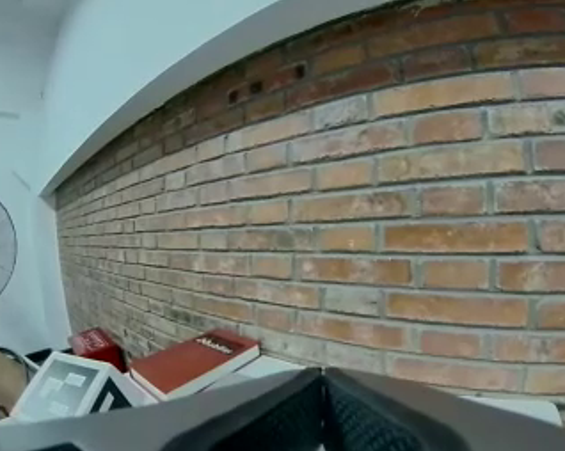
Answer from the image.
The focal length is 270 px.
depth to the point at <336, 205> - 0.473 meters.
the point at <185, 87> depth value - 0.658 meters.
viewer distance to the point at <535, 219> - 0.278 meters.
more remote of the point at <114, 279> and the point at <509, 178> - The point at <114, 279>.
